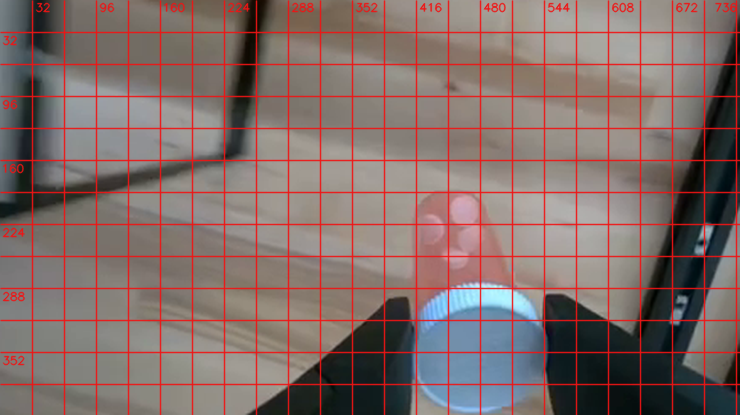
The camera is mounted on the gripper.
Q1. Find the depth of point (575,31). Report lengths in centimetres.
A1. 25.4

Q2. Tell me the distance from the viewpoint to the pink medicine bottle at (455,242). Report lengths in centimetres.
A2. 12.5

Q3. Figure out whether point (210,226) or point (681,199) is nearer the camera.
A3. point (681,199)

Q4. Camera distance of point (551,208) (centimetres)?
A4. 26.8

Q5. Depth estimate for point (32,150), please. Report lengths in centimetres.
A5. 30.0

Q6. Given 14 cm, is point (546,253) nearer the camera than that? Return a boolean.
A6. False

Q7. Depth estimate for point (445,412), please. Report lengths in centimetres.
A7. 29.4

